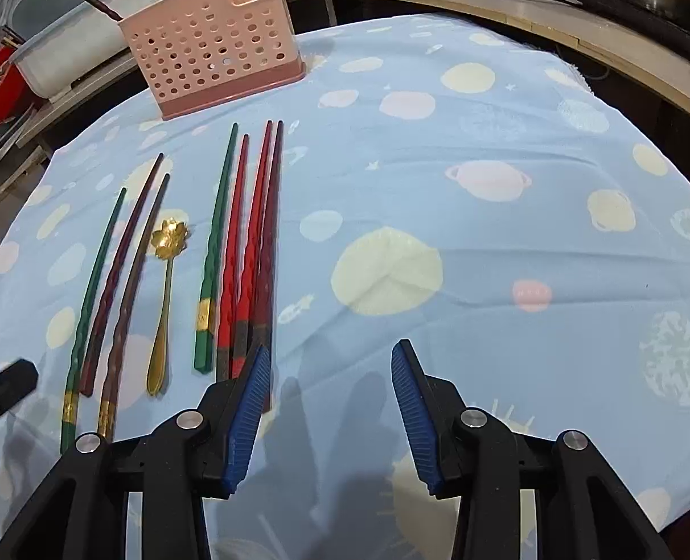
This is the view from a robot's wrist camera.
[request] From where the camera sits, does the spot at (167, 543) lie nearer than the spot at (217, 251)?
[reply] Yes.
[request] I'd like the distance from the camera to the spot at (274, 265). Report lengths in meters. A rough figure will do. Just the number.
[reply] 0.19
[request] Find the distance between the spot at (574, 301) and the camera. Report lengths in meters. A rough figure will do. Just the number.
[reply] 0.14
[request] Pick the farther one: the spot at (418, 497) or the spot at (203, 386).
[reply] spot at (203, 386)
